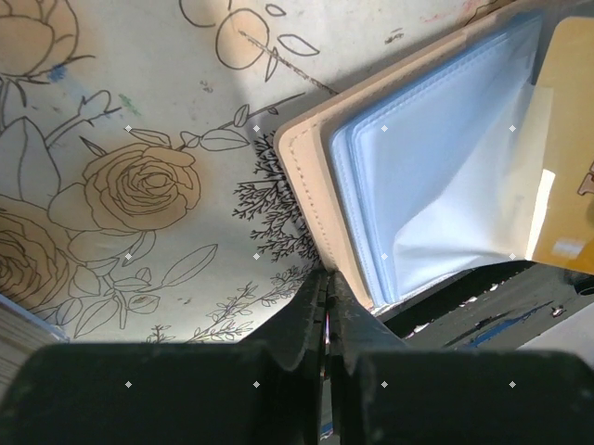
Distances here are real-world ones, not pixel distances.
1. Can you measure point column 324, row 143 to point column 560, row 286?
About 0.237 m
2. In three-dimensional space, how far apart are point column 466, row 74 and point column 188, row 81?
About 0.072 m
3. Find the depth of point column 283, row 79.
About 0.096 m
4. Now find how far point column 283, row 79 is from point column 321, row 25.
About 0.015 m
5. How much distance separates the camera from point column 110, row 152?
About 0.093 m
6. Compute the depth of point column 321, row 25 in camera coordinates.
About 0.091 m
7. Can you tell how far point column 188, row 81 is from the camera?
About 0.089 m
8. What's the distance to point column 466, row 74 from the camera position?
About 0.105 m
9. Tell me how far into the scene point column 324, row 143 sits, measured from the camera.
About 0.105 m
